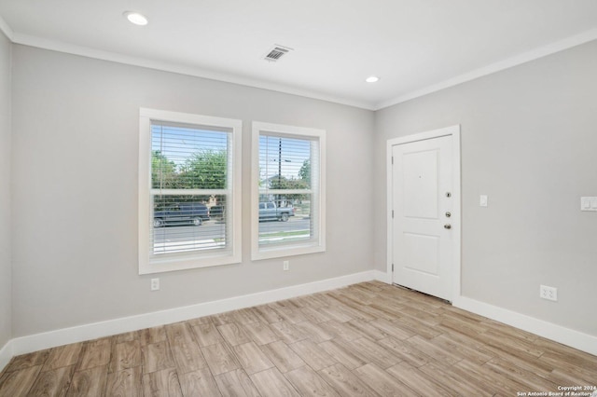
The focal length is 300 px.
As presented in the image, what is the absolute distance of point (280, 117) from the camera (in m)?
3.71

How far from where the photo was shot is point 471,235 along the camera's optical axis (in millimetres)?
3316

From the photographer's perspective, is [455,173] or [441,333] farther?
[455,173]

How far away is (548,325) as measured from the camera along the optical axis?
106 inches

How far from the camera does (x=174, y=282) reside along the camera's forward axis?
10.1 feet

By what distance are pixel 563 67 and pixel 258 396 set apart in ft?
12.0

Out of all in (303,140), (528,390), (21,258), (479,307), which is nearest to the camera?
(528,390)

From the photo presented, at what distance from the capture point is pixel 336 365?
2.30 meters

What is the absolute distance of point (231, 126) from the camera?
3.36 m

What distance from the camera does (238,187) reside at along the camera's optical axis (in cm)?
341

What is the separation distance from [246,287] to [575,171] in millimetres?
3399

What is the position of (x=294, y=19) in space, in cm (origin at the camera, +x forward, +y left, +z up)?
(231, 3, 140)

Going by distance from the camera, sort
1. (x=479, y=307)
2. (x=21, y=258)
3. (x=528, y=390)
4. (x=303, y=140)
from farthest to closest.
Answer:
(x=303, y=140) → (x=479, y=307) → (x=21, y=258) → (x=528, y=390)

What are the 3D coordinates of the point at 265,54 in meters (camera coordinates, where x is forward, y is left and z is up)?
(2.88, 0.32, 1.40)

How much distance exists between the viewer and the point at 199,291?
3211 millimetres

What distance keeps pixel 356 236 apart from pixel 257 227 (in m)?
1.61

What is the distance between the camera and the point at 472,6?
2135mm

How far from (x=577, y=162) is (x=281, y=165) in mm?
2918

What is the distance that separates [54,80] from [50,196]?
101 cm

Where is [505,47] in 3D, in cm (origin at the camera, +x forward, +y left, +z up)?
(273, -191, 140)

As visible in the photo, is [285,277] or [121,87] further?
[285,277]

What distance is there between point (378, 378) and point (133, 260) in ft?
7.90

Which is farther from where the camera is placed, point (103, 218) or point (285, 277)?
point (285, 277)
